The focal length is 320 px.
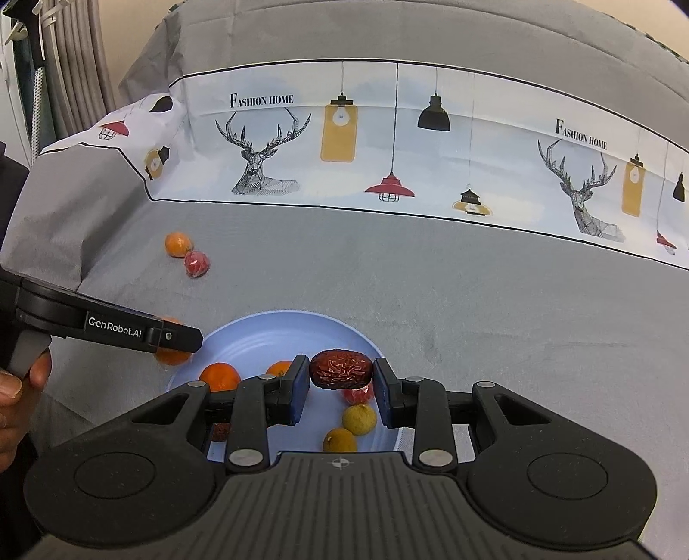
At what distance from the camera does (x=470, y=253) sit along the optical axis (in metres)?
0.403

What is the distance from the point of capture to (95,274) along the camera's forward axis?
0.390 meters

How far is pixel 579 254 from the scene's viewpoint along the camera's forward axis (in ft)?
1.313

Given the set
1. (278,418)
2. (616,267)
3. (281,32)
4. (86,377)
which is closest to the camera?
(278,418)

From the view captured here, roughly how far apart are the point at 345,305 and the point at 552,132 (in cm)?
50.0

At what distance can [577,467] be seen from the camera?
0.045 metres

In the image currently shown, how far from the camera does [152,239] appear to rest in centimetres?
44.3

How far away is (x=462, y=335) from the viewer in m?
0.312

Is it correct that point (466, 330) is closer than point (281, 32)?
Yes

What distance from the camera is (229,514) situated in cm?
4.1

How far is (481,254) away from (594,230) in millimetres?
277

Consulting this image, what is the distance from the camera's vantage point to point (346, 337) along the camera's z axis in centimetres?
29.4

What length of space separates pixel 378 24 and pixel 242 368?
0.577m

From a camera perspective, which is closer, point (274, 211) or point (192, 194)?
point (274, 211)

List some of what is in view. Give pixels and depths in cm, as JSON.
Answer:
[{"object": "wrinkled red date", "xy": [341, 369], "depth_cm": 13.6}]

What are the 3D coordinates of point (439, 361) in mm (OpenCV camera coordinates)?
(92, 68, 292)

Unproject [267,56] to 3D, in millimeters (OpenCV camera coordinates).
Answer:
(-140, -436, 476)

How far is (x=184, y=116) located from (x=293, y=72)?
25.1 centimetres
